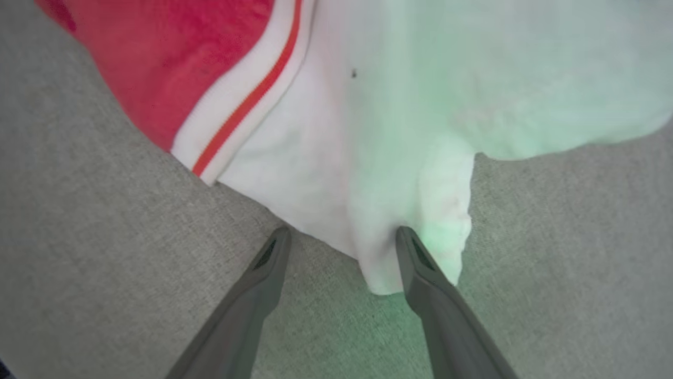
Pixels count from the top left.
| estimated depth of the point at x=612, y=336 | 14.1cm |
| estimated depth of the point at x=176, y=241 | 10.2cm |
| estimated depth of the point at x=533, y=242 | 12.3cm |
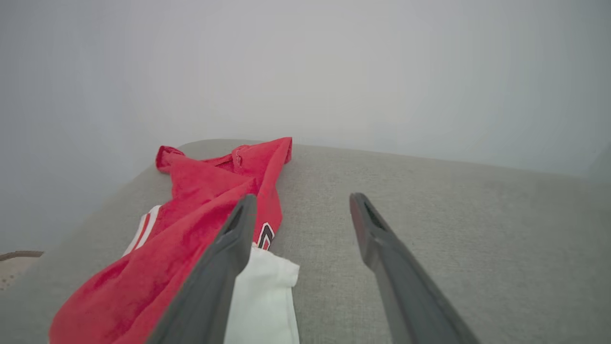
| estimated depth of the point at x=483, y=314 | 19.7cm |
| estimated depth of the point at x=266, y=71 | 53.9cm |
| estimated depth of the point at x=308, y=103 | 56.8cm |
